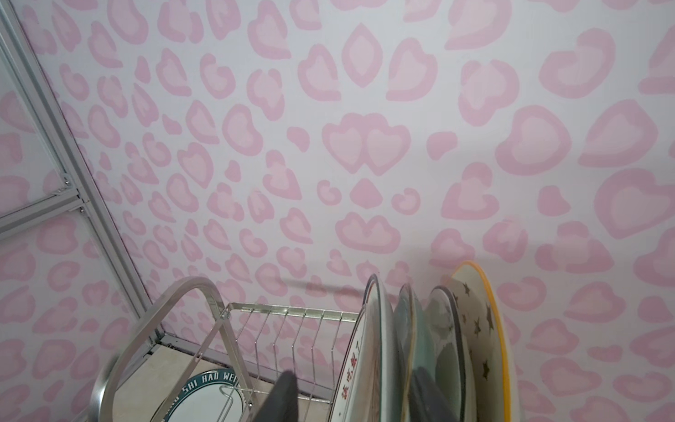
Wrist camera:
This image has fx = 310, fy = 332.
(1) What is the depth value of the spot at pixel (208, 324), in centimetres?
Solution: 75 cm
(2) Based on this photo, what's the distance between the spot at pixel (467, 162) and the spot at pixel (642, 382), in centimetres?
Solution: 37 cm
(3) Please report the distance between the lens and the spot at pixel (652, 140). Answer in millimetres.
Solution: 282 mm
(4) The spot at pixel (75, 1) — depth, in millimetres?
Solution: 478 mm
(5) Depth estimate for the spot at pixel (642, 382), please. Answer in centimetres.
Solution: 39 cm
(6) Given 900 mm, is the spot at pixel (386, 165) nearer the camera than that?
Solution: Yes
